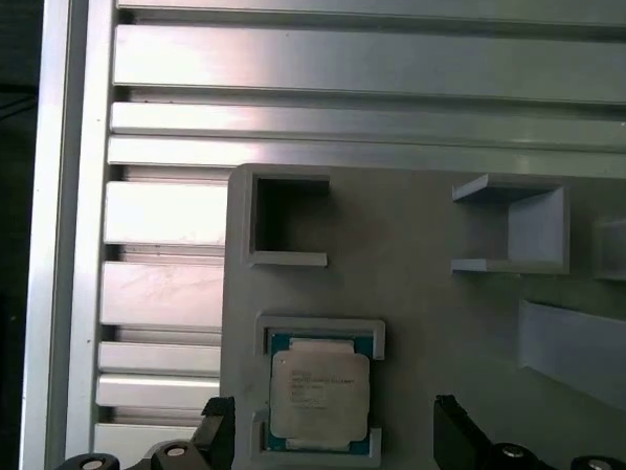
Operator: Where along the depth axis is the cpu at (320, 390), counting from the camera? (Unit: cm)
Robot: The cpu at (320, 390) lies at roughly 18.0 centimetres from the camera.
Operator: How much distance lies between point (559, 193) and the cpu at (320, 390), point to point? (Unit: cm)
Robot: The Euclidean distance from point (559, 193) to the cpu at (320, 390) measures 12.7 centimetres.
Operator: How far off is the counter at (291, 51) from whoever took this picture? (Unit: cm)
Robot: The counter at (291, 51) appears at a camera distance of 21.0 centimetres.
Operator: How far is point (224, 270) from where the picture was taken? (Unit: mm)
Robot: Point (224, 270) sits 198 millimetres from the camera.
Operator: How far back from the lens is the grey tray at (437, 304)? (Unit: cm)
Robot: Seen from the camera, the grey tray at (437, 304) lies at a depth of 19.7 centimetres.
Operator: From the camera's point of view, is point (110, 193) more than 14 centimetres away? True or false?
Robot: True.
